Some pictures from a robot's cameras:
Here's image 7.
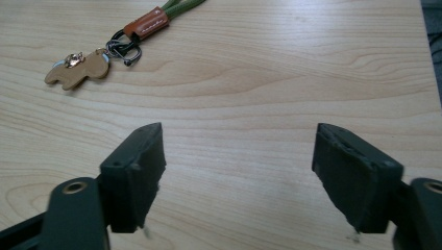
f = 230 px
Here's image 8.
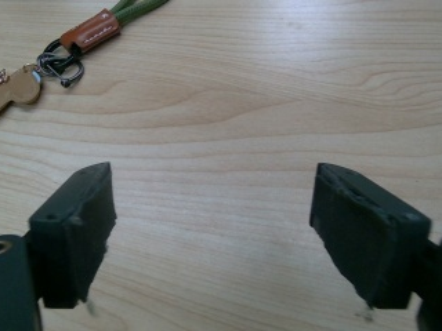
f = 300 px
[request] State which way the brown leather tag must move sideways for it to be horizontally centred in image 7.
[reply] right
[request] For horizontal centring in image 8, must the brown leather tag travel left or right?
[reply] right
